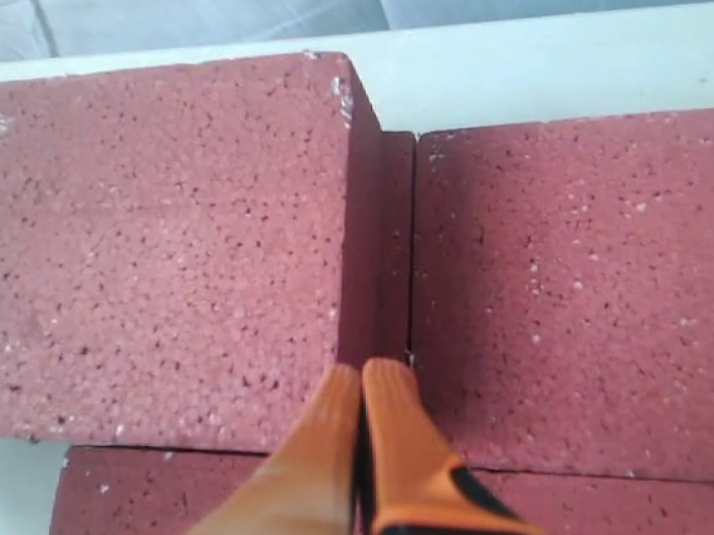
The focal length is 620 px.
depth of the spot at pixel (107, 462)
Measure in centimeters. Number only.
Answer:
22.7
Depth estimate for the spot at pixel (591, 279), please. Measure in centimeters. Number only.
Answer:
20.0
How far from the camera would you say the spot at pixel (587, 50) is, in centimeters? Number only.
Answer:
25.9
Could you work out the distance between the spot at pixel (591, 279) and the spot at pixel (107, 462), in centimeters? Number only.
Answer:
17.9
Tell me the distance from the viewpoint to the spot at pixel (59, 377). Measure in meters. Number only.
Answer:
0.184
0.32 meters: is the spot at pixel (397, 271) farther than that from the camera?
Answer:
no
